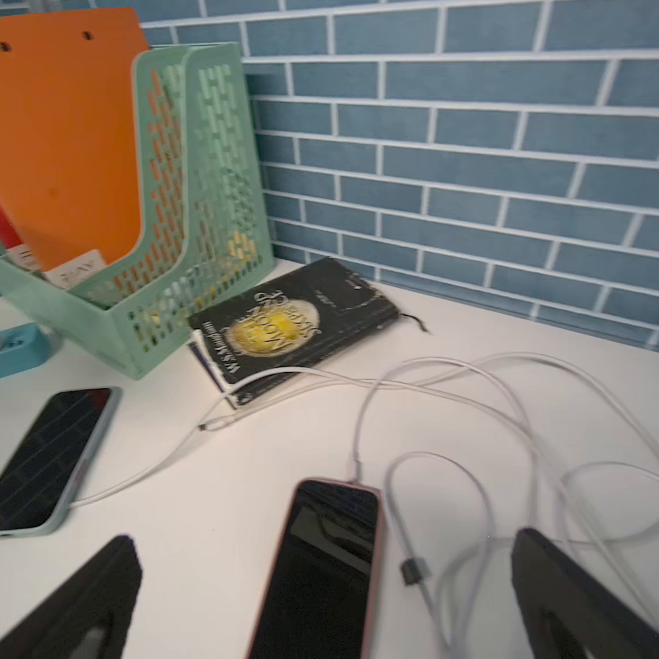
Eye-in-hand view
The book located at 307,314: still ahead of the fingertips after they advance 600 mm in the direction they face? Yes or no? no
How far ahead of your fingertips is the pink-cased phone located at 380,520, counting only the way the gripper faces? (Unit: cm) 15 cm forward.
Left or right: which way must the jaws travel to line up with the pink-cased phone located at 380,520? Pretty sure it's right.
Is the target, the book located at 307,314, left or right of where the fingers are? Left, as far as I can tell.
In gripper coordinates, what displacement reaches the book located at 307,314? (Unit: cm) Using the gripper's own axes, the move from the fingertips to the book located at 307,314 is 1 cm left, 11 cm down and 37 cm forward.
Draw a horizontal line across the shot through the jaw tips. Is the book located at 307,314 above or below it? The book located at 307,314 appears above the jaw tips in the shot.
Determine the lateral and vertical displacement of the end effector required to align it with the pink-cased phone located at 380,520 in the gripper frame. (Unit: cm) It's 5 cm right and 18 cm down in the gripper's frame.
